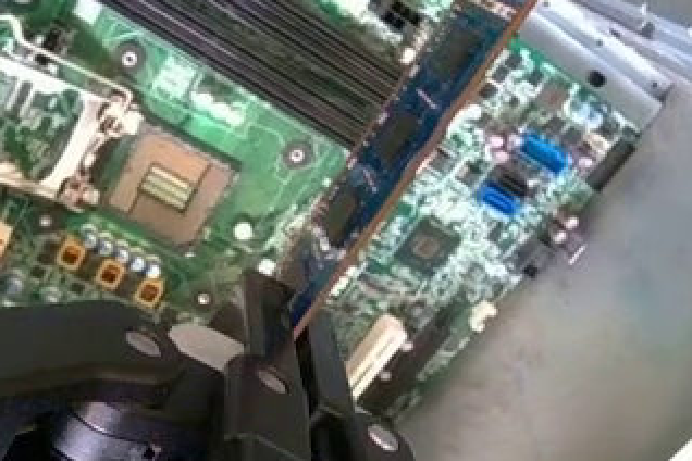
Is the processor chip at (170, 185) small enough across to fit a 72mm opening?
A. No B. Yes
B
